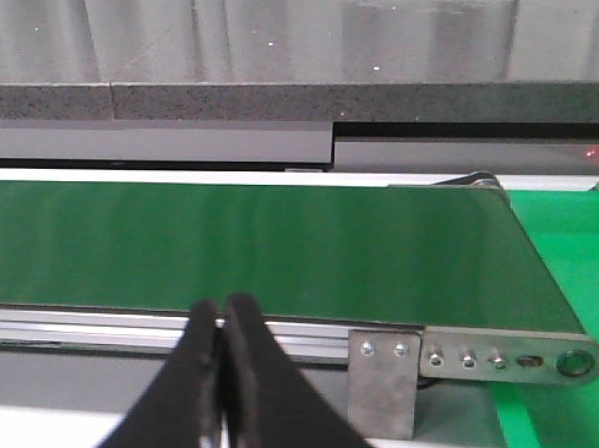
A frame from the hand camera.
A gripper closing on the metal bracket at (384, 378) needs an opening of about 33mm.
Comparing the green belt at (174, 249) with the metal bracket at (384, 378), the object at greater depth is the green belt.
